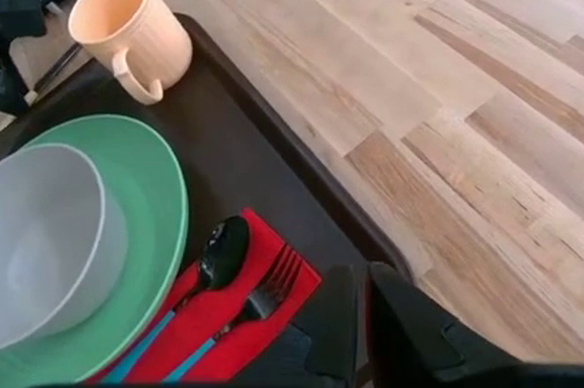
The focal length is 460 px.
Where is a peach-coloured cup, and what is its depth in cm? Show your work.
Location: (124, 49)
Edge pixels: (103, 64), (163, 3)
Size in pixels = √((163 − 103)² + (64 − 3)²) = 86 px
True size ≈ 7.8 cm
Depth = focal length × true size / size in pixels = 460 × 7.8 / 86 = 41.7 cm
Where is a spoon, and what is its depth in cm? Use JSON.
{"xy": [226, 246], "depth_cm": 35.3}
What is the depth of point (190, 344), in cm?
35.0
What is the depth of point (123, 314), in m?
0.373
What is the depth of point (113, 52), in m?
0.405
